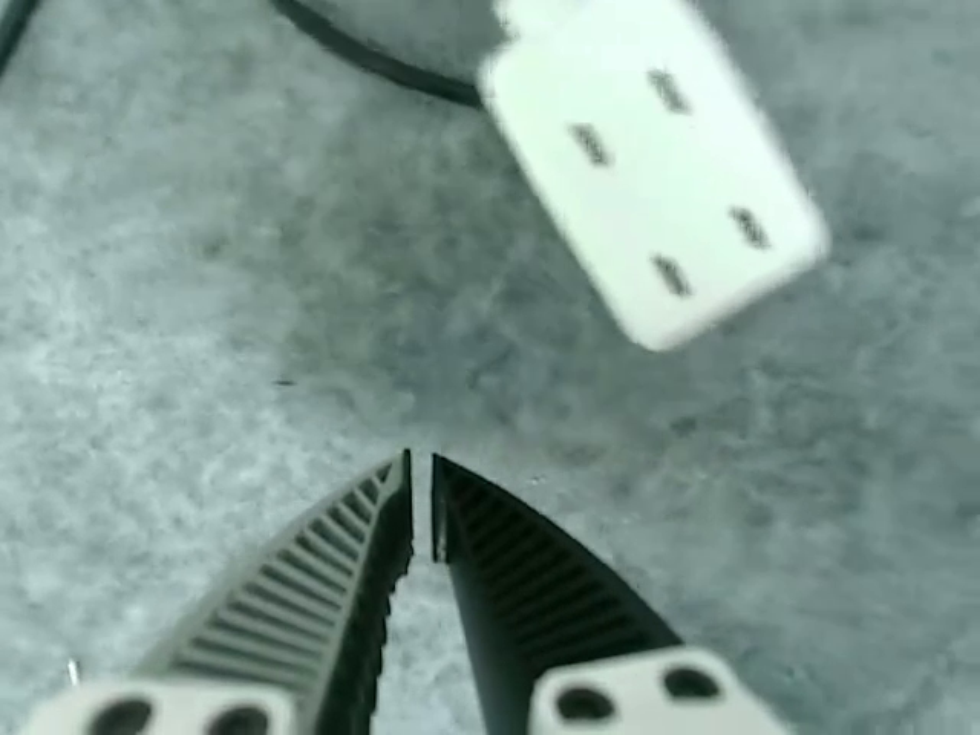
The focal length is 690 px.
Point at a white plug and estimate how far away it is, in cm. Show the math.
Location: (634, 129)
Edges: (549, 209), (749, 90)
Size in the image = √((749 − 549)² + (209 − 90)²) = 233 px
Actual size ≈ 3.0 cm
Distance = focal length × actual size / size in the image = 690 × 3.0 / 233 = 8.9 cm
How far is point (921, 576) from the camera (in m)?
0.13
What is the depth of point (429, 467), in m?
0.13
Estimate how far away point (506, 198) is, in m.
0.12
